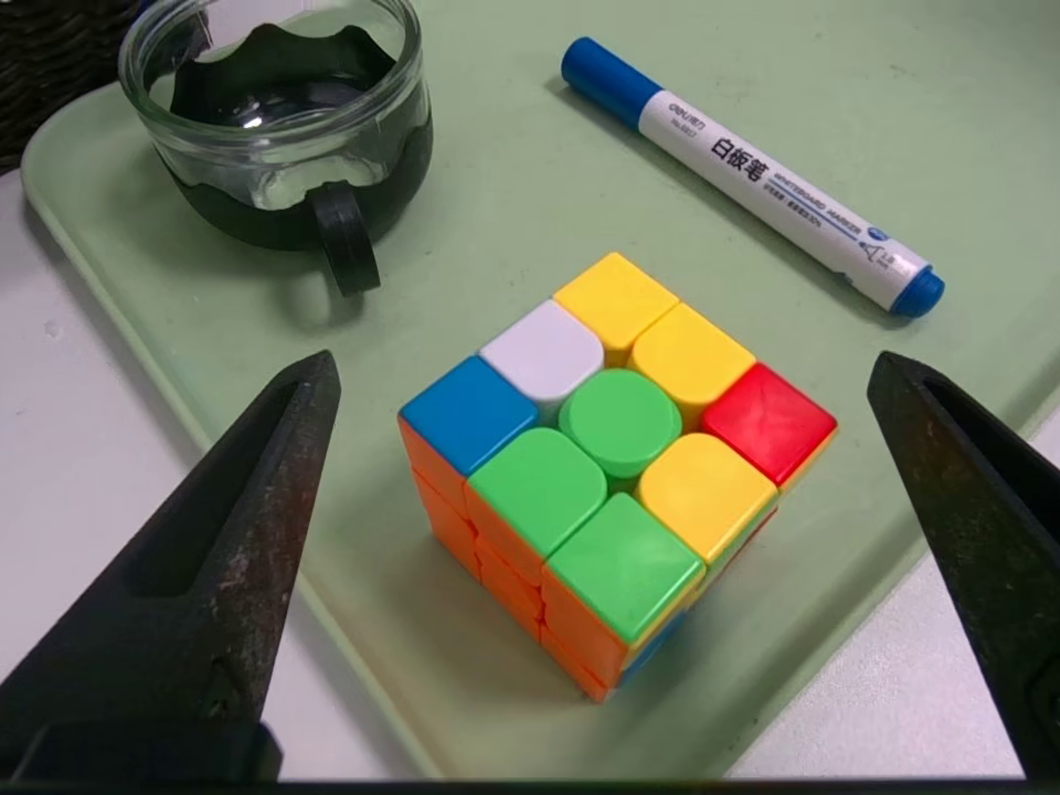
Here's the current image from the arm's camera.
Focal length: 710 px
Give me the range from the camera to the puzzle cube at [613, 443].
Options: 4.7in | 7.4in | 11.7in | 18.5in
4.7in

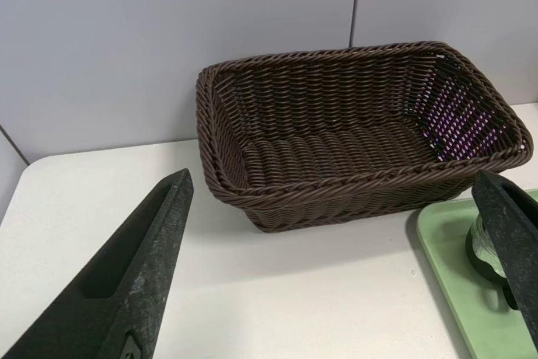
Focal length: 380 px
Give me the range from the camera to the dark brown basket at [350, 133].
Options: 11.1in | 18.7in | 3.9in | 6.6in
18.7in

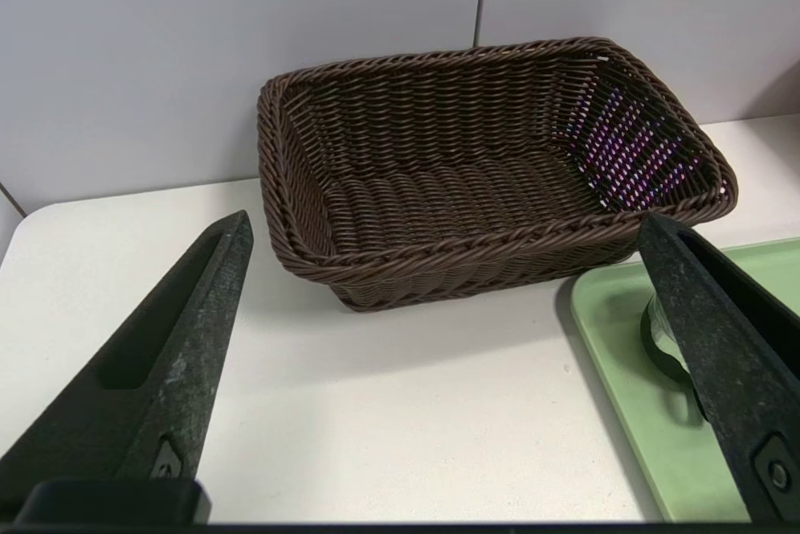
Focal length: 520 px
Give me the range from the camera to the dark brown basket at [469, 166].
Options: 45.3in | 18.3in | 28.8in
18.3in

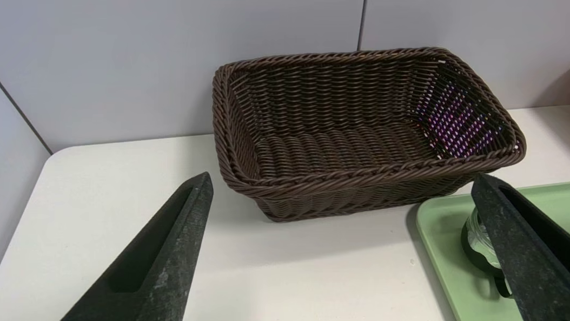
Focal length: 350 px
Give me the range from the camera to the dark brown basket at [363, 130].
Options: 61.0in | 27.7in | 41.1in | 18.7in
18.7in

